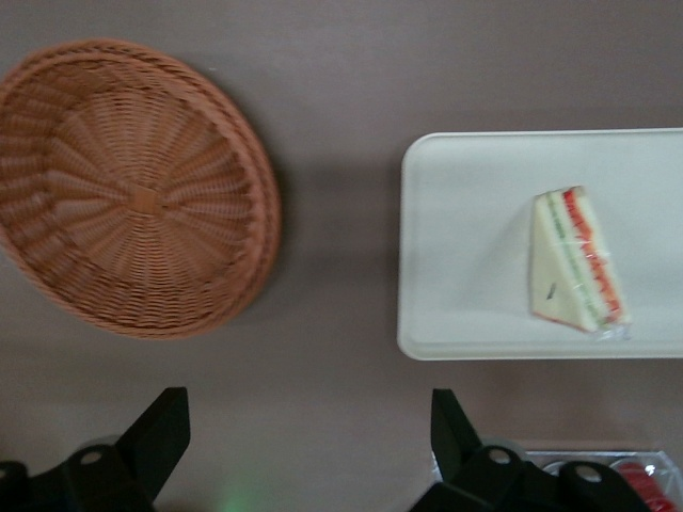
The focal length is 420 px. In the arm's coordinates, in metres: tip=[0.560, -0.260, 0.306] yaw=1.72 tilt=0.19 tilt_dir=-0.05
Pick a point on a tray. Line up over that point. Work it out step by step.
Tray: at (471, 184)
Where the gripper would land: (341, 212)
Gap right in the image ≈ 0.135 m
Gap up in the image ≈ 0.031 m
Image right, in the arm's axes = (cos(yaw), sin(yaw)) = (cos(1.72), sin(1.72)) = (-0.149, 0.989)
Image up, in the arm's axes = (-sin(yaw), cos(yaw)) = (-0.989, -0.149)
Move = gap right * image right + gap up * image up = 0.135 * (-0.149, 0.989) + 0.031 * (-0.989, -0.149) = (-0.051, 0.129) m
Target = tip + move = (0.560, -0.260) + (-0.051, 0.129) = (0.509, -0.131) m
Length of the move = sqrt((-0.051)^2 + 0.129^2) = 0.139 m
Lined up before the move (within 0.02 m)? 0.139 >= 0.02, so no
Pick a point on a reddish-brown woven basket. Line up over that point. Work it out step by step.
Reddish-brown woven basket: at (141, 200)
Where the gripper would land: (341, 212)
Gap right in the image ≈ -0.213 m
Gap up in the image ≈ 0.017 m
Image right, in the arm's axes = (cos(yaw), sin(yaw)) = (cos(1.72), sin(1.72)) = (-0.149, 0.989)
Image up, in the arm's axes = (-sin(yaw), cos(yaw)) = (-0.989, -0.149)
Move = gap right * image right + gap up * image up = -0.213 * (-0.149, 0.989) + 0.017 * (-0.989, -0.149) = (0.015, -0.213) m
Target = tip + move = (0.560, -0.260) + (0.015, -0.213) = (0.575, -0.473) m
Length of the move = sqrt(0.015^2 + (-0.213)^2) = 0.214 m
Lined up before the move (within 0.02 m)? 0.214 >= 0.02, so no
